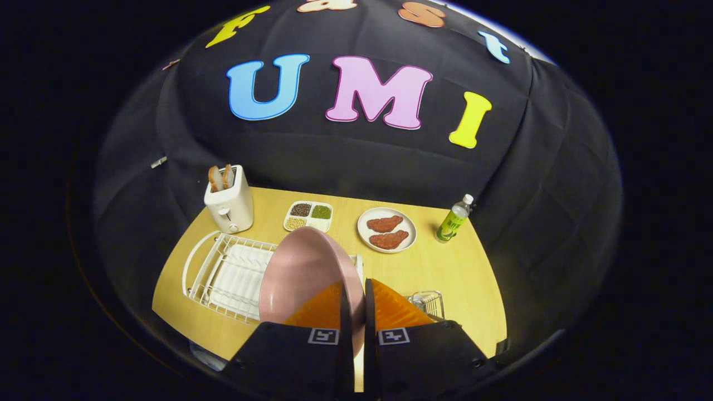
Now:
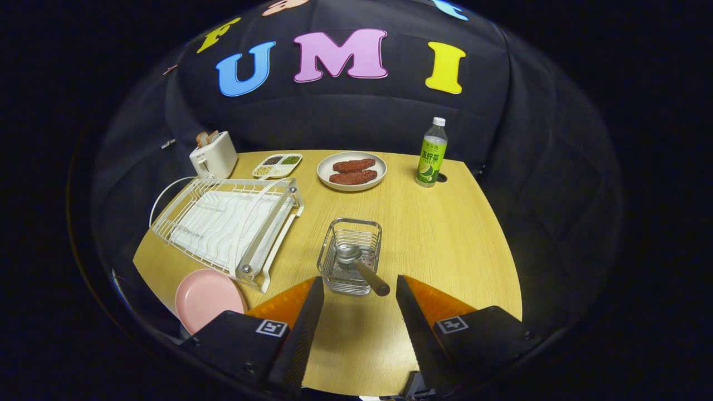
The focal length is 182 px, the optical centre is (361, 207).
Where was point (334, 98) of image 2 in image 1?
[364, 144]
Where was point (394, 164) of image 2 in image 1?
[416, 220]
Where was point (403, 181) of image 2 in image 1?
[426, 238]
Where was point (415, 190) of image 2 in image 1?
[436, 246]
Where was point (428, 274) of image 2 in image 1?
[453, 312]
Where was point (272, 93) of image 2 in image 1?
[295, 125]
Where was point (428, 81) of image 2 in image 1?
[451, 135]
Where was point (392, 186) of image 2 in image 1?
[420, 245]
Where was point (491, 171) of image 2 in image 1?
[479, 214]
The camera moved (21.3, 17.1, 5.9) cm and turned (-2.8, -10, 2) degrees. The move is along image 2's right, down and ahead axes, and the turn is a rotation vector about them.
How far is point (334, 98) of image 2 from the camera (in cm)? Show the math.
Same point in image 1: (364, 144)
Lens distortion: too large to triangulate
Depth by eye ≈ 56.8 cm
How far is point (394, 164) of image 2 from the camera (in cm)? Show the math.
Same point in image 1: (416, 220)
Lens distortion: too large to triangulate
Depth by eye ≈ 55.6 cm
